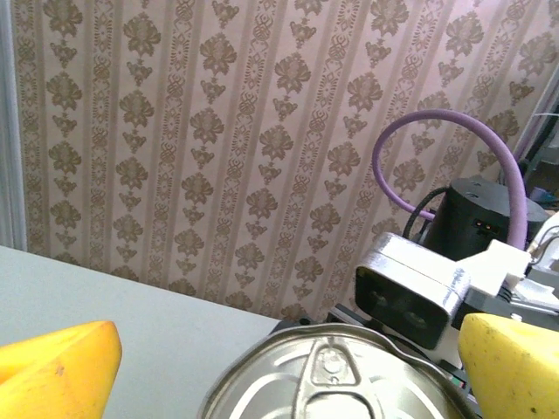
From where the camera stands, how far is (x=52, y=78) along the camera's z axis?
2.119 feet

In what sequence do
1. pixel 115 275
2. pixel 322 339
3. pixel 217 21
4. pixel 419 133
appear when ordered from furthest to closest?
pixel 115 275
pixel 419 133
pixel 217 21
pixel 322 339

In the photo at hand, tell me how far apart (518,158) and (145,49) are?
0.75 meters

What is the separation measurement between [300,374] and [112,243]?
795 millimetres

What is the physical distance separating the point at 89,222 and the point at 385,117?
67.9 centimetres

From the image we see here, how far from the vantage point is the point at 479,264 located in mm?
141

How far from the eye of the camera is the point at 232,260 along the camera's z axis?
0.79 meters

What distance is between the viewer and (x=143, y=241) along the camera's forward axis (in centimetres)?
77.9

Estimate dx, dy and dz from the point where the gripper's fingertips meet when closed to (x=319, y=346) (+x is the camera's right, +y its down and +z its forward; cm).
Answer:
(1.0, 0.8, 1.1)

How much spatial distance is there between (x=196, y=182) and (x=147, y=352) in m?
0.49

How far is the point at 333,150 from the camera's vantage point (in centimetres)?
68.9

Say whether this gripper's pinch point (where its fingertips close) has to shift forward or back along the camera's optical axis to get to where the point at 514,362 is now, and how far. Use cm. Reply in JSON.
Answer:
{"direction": "back", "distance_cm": 2.2}

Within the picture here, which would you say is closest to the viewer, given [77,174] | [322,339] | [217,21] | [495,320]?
[495,320]

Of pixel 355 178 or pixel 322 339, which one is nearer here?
pixel 322 339

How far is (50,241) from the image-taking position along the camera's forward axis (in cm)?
79.0

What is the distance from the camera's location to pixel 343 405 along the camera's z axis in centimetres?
9.0

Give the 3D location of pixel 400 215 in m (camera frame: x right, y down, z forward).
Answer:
(0.257, 0.011, 0.742)

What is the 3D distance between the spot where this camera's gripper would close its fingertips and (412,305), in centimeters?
6.7

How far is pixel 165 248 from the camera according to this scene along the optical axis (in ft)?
2.58

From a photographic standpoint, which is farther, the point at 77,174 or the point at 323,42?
the point at 77,174

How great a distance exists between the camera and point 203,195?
28.80 inches

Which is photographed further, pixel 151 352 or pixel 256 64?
pixel 256 64

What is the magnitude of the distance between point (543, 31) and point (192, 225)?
0.77 m

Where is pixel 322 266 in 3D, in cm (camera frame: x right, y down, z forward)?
(9.4, 13.2, 79.4)

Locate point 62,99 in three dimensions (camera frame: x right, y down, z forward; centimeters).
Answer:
(-43.2, -21.8, 66.0)

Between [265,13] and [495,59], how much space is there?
427 mm

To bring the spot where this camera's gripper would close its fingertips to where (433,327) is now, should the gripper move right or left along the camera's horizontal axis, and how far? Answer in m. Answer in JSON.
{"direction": "right", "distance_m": 0.060}
